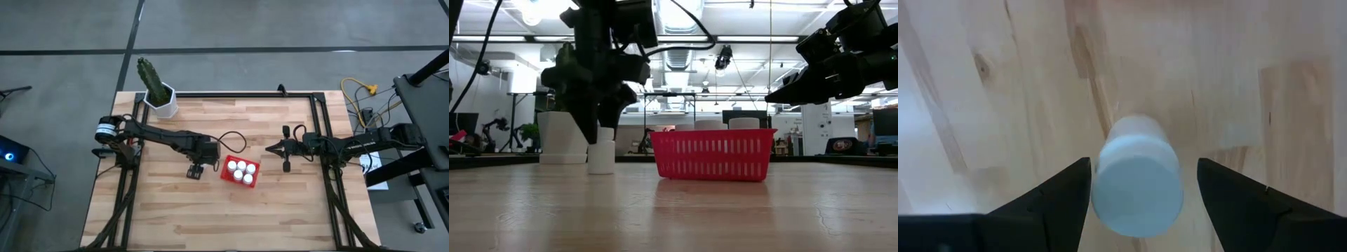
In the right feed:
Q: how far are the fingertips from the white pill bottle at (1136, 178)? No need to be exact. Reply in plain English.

From the fingertips, the distance to the white pill bottle at (1136, 178) comes to 0.03m.

